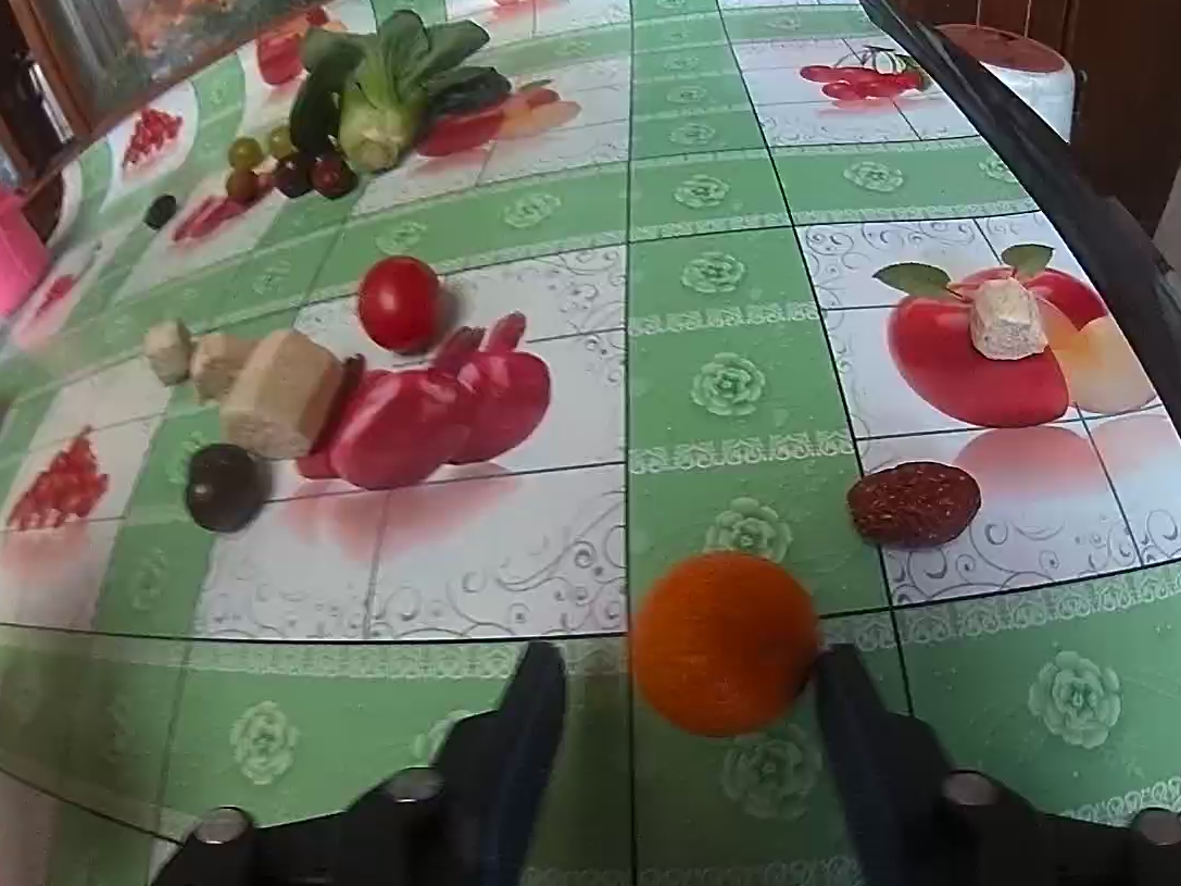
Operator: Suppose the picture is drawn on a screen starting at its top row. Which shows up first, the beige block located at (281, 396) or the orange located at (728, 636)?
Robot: the beige block
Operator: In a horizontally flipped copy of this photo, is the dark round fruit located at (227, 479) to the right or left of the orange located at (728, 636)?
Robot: right
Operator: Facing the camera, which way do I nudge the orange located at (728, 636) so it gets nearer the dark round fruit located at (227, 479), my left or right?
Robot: right
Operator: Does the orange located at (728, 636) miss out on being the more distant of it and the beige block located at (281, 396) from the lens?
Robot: yes
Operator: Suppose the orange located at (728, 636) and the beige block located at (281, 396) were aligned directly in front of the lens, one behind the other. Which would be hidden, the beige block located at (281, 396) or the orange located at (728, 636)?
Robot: the beige block
